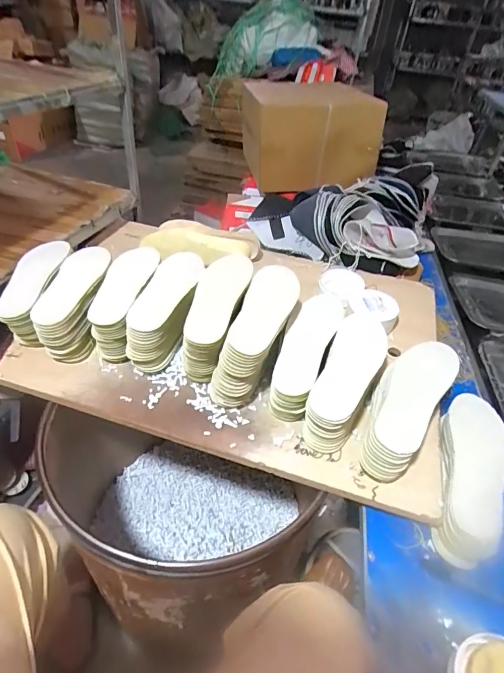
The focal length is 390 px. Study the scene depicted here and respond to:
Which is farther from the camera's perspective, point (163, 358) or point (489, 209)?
point (489, 209)

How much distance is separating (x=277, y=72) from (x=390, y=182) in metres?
1.24

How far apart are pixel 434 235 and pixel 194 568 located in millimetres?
1180

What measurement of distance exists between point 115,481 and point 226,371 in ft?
2.16

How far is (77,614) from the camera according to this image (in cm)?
90.8

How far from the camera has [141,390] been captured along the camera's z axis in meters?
0.69

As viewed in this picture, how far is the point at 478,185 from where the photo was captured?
5.801 ft

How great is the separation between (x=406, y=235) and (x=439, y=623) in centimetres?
82.2

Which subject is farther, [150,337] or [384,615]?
[150,337]

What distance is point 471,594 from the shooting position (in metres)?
0.52

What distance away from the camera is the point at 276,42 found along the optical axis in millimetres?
1913

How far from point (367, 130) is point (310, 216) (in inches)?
26.66

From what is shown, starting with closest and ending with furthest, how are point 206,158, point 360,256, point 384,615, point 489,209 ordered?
point 384,615
point 360,256
point 489,209
point 206,158

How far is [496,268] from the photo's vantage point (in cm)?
114.4

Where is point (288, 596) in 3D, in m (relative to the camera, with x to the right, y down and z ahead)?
(0.047, 0.340, 0.508)

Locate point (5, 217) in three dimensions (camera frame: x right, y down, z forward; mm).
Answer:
(-635, -306, 1001)

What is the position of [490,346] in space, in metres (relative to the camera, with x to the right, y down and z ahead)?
(0.516, 0.021, 0.840)

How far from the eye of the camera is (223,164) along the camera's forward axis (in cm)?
242.5

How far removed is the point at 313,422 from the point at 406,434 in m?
0.14

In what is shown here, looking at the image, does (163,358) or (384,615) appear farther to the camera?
(163,358)

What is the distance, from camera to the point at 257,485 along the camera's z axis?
3.469ft

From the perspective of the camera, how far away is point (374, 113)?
53.14 inches

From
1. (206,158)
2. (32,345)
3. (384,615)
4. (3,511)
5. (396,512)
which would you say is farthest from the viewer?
(206,158)
